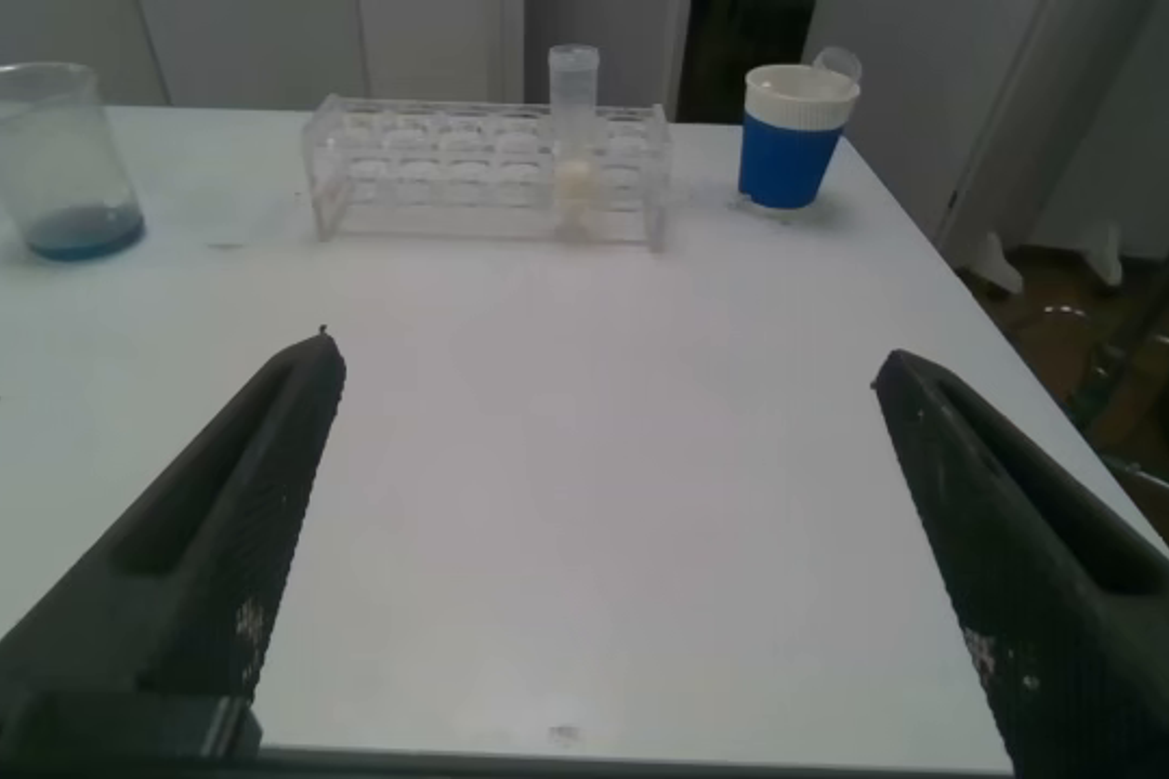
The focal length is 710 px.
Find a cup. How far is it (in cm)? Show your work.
Location: (29, 109)
Endpoints: (13, 65), (77, 258)
Size in pixels = √((77 − 13)² + (258 − 65)²) = 203 px
True size ≈ 12.0 cm
Distance from the camera = focal length × true size ÷ size in pixels = 710 × 12.0 ÷ 203 = 42.0 cm
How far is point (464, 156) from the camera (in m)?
0.490
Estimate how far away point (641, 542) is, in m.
0.300
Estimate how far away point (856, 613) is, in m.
0.276
